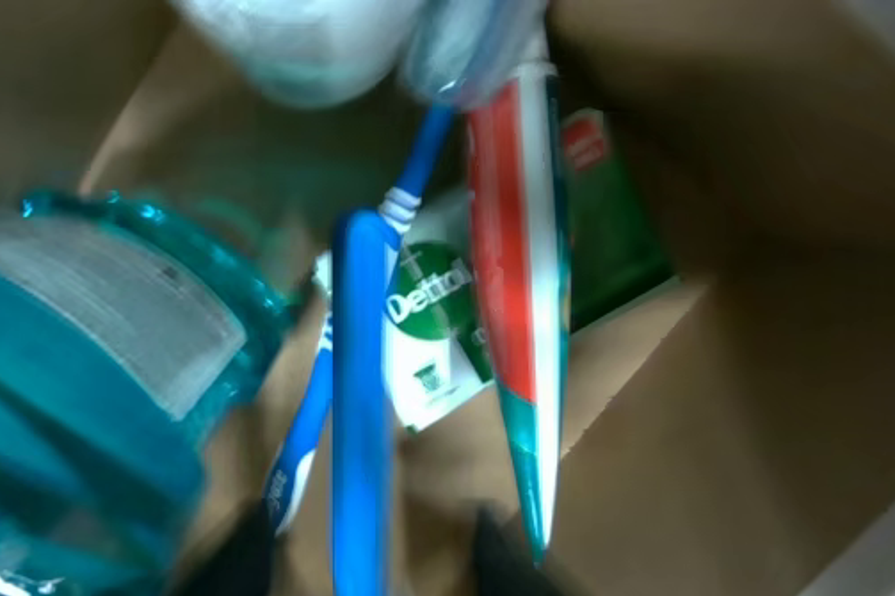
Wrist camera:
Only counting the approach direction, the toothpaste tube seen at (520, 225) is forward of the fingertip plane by 55 millimetres.
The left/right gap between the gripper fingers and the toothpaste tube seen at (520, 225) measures 33 millimetres right.
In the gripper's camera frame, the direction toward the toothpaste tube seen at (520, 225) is up.
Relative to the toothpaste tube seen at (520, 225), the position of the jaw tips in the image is lower.
